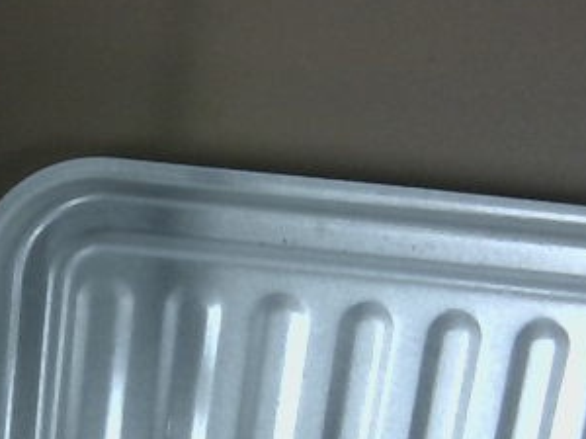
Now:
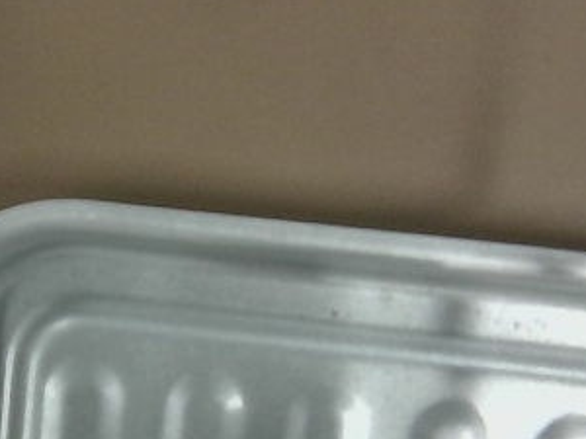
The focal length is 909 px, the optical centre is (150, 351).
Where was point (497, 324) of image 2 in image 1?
[399, 247]
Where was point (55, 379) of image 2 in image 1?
[84, 291]
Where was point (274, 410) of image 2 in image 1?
[242, 311]
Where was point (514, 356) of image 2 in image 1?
[411, 269]
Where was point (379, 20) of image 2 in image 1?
[313, 31]
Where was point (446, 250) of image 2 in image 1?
[361, 193]
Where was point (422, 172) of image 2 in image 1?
[345, 139]
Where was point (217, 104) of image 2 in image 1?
[199, 90]
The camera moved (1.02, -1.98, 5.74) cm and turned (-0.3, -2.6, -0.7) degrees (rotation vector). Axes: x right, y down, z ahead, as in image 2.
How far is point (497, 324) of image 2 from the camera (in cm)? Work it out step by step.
In image 1: (399, 247)
Lens distortion: small
Corrected for the turn = (399, 247) rotated by (0.3, 2.6, 0.7) degrees = (445, 244)
Parallax in y = 244 - 324 = -80 px
Pixels from centre = 244 - 351 = -107 px
Depth = (focal length * move down - pixels from centre * move ahead) / parallax = (909 * (-1.98) - (-107) * 5.74) / (-80) = (-1799.82 - (-614.18)) / (-80) = -1185.64 / (-80) = 14.8 cm
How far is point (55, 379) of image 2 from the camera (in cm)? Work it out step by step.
In image 1: (84, 291)
Lens distortion: small
Corrected for the turn = (84, 291) rotated by (0.3, 2.6, 0.7) degrees = (126, 286)
Parallax in y = 286 - 379 = -93 px
Pixels from centre = 286 - 351 = -65 px
Depth = (focal length * move down - pixels from centre * move ahead) / parallax = (909 * (-1.98) - (-65) * 5.74) / (-93) = (-1799.82 - (-373.1)) / (-93) = -1426.72 / (-93) = 15.3 cm
